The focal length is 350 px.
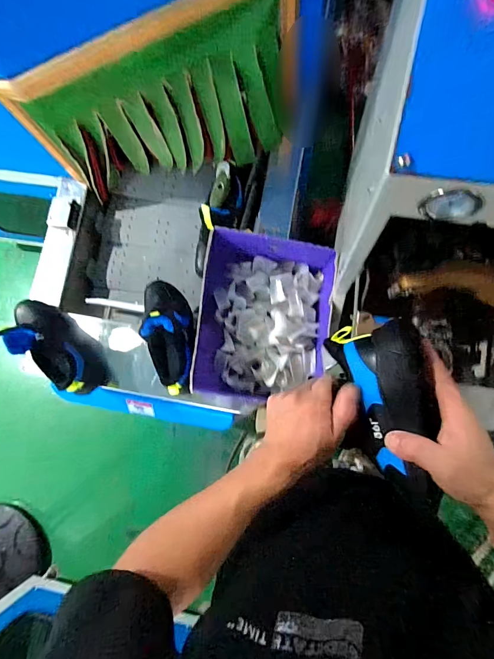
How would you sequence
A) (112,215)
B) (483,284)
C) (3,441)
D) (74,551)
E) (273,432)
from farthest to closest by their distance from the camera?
(3,441)
(74,551)
(112,215)
(483,284)
(273,432)

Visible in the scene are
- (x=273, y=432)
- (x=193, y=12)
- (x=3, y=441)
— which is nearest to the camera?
(x=273, y=432)

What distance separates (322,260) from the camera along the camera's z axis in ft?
2.445

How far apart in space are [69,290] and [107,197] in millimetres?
254

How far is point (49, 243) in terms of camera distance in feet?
2.868

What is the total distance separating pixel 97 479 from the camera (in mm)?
1531

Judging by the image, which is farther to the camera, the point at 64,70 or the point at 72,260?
the point at 72,260

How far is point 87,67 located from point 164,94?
14.5 cm

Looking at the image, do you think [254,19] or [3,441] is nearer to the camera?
[254,19]

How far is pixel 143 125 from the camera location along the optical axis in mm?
811

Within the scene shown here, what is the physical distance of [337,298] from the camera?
71.5 centimetres

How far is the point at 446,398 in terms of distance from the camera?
34.8 centimetres

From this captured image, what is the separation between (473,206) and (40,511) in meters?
1.825

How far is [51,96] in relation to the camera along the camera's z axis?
27.49 inches

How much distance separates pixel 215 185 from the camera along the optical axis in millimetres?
791

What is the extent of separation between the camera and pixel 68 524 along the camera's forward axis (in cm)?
149.4

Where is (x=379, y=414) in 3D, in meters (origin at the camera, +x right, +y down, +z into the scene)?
(0.142, 0.092, 0.368)

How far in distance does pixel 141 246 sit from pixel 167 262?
0.282 feet

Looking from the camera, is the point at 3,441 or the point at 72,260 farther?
the point at 3,441

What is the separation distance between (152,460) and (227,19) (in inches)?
57.21

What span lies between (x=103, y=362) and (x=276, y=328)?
0.435 metres

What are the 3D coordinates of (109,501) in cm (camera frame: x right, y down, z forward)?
(-59.7, 75.0, 150.5)

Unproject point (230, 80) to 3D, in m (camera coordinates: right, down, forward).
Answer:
(-0.032, -0.511, 0.751)
